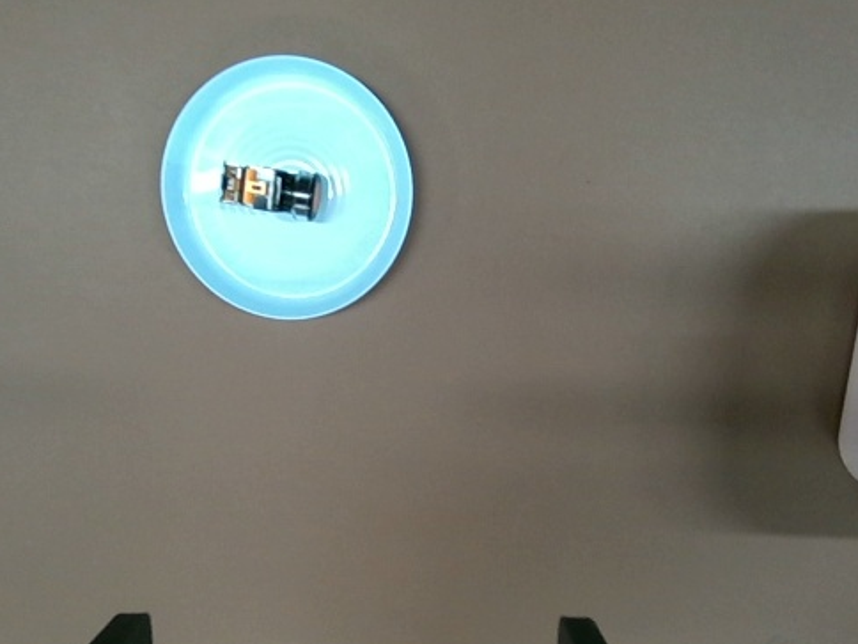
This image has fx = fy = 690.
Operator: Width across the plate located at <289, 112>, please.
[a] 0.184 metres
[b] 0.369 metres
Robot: a
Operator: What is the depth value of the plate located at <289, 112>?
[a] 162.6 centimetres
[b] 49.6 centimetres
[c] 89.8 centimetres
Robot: b
